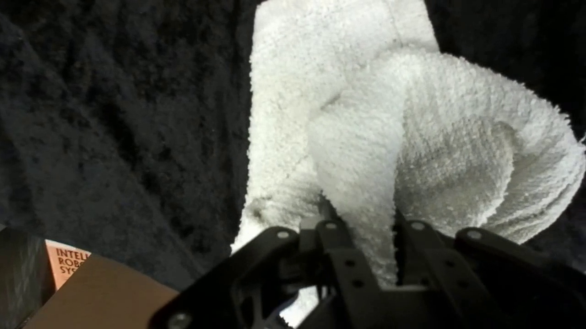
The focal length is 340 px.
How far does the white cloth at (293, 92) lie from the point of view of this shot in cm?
Approx. 14.8 centimetres.

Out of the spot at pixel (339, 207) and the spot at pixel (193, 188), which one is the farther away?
The spot at pixel (193, 188).

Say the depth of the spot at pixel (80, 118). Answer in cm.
Approx. 18.7 centimetres.

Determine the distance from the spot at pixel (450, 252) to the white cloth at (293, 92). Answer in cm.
Approx. 8.9 centimetres.

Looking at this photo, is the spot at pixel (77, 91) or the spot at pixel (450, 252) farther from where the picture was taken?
The spot at pixel (77, 91).

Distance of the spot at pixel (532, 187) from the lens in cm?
Approx. 14.6 centimetres.

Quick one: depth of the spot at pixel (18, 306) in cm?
Approx. 132.7 centimetres.

